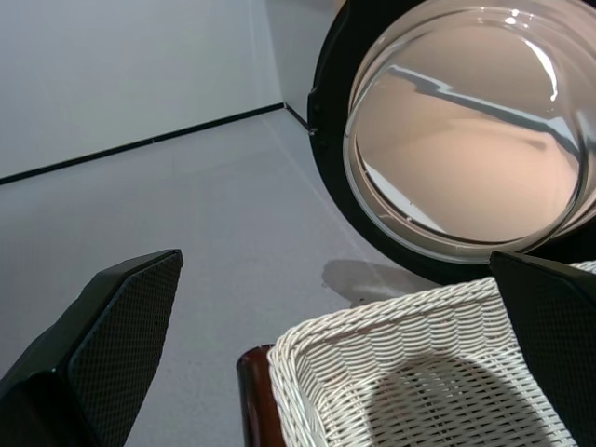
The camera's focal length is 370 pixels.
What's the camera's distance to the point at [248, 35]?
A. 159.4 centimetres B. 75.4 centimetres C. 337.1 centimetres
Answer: A
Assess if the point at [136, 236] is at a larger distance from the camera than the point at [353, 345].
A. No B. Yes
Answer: B
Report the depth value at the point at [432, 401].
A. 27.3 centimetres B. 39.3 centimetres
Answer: A
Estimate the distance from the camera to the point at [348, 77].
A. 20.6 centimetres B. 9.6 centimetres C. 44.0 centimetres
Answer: C
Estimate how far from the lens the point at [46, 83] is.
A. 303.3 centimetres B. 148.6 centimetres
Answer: B
